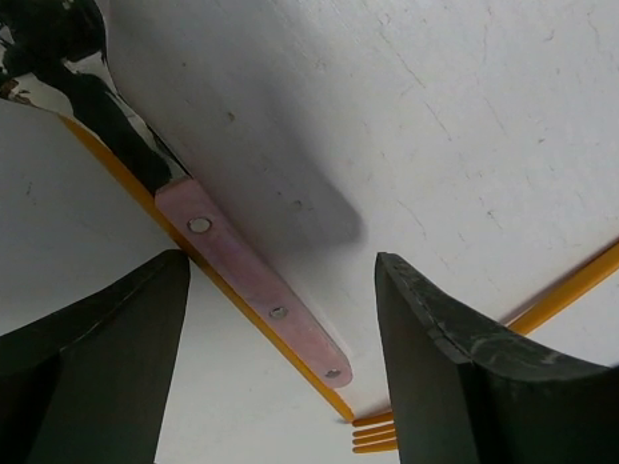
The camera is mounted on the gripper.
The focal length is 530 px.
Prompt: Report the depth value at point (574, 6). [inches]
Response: 4.9 in

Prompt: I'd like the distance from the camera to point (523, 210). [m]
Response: 0.168 m

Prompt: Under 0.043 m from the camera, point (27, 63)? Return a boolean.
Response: false

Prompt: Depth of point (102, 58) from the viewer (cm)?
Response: 10.8 cm

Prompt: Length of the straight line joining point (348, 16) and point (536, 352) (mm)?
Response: 79 mm

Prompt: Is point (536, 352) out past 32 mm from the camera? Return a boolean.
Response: true

